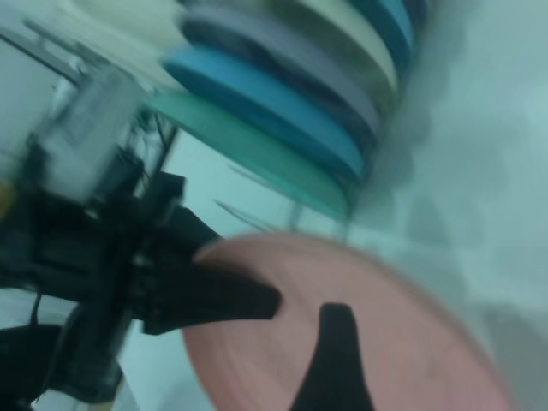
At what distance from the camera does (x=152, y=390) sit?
2.272 ft

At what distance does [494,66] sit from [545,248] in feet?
0.543

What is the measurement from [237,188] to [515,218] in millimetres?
402

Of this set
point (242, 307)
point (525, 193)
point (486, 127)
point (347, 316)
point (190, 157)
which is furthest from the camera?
point (190, 157)

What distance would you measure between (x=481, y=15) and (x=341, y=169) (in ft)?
0.605

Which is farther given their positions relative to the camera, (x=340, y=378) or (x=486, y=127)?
(x=486, y=127)

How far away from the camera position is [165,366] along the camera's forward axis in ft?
2.249

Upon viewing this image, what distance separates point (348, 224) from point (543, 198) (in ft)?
0.601

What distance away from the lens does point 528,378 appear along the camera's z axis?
324mm

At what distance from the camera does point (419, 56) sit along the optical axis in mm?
504

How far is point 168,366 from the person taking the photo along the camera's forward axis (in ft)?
2.235

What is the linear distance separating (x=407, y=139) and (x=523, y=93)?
0.347 feet

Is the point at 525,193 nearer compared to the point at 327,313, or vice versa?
the point at 327,313

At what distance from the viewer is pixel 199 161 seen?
839 mm

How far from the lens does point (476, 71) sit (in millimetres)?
439

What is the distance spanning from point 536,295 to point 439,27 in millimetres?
278

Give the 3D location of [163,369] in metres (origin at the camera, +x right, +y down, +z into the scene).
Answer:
(-0.138, 0.210, 0.687)

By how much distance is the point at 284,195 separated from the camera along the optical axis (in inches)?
23.84

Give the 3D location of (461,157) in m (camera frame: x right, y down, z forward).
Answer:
(0.153, -0.042, 0.417)

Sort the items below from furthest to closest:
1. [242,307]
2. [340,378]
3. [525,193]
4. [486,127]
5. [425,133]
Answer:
[425,133]
[486,127]
[525,193]
[242,307]
[340,378]

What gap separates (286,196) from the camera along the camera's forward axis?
0.602 m

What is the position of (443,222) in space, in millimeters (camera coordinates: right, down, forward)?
(137, 10, 411)
